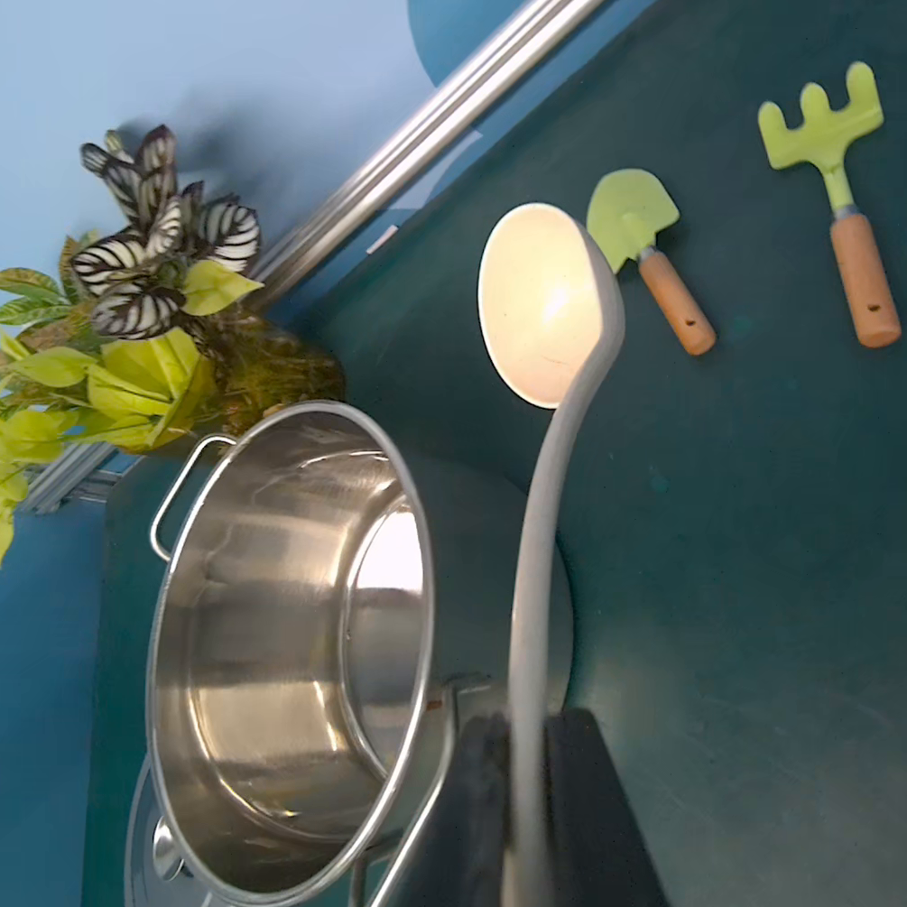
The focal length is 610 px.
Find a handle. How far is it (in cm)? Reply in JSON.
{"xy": [851, 231], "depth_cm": 38.6}
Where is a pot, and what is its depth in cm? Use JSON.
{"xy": [334, 607], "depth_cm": 56.2}
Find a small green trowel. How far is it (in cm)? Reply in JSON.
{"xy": [634, 208], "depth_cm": 50.0}
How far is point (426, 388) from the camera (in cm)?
59.3
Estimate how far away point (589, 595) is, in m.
0.442
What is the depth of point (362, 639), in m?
0.547
